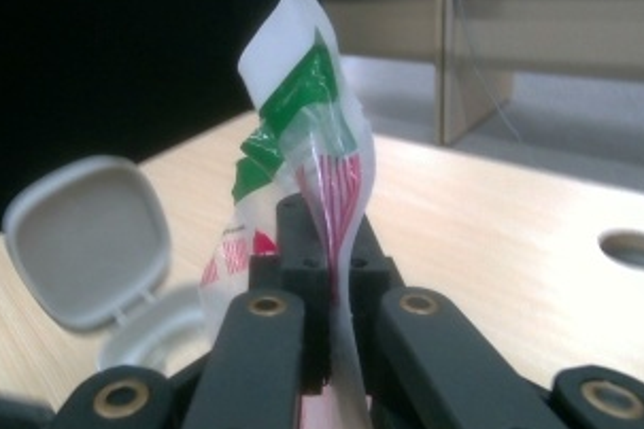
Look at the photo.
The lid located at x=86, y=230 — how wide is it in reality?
2.9 inches

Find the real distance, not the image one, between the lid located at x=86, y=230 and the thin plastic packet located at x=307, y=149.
6.2 inches

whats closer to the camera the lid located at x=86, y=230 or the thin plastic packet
The thin plastic packet

